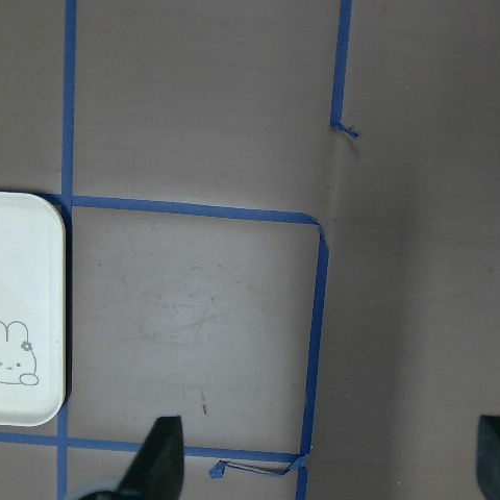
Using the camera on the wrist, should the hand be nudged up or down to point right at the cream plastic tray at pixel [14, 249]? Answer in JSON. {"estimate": "up"}
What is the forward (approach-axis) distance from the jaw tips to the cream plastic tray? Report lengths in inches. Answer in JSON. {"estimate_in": 12}
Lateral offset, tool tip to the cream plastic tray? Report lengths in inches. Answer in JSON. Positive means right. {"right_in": -11}
